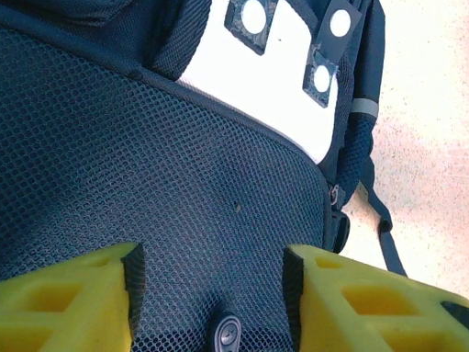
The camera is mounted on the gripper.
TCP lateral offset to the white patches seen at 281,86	2.9 cm to the right.
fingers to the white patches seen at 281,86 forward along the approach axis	7.7 cm.
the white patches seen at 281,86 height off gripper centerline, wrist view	2.2 cm up.
